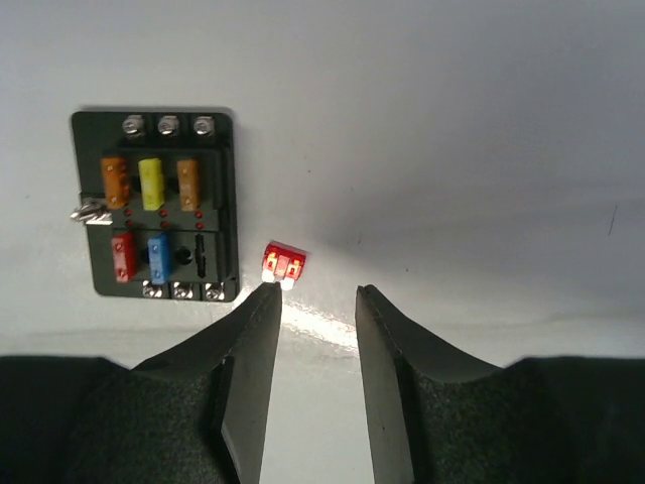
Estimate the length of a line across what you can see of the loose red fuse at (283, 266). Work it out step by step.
True span ~ 1.9 cm
Opposite edges: (263, 260), (302, 273)
Span in the image = sqrt((302 - 263)**2 + (273 - 260)**2) = 41 px
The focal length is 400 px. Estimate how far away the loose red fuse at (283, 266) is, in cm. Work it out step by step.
Depth = focal length * true span / span in the image = 400 * 1.9 / 41 = 18.5 cm
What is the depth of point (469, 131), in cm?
16.2
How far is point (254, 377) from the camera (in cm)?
9.7
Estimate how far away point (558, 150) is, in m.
0.16
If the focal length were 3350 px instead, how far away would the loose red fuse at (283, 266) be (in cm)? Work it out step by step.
Depth = focal length * true span / span in the image = 3350 * 1.9 / 41 = 155.2 cm
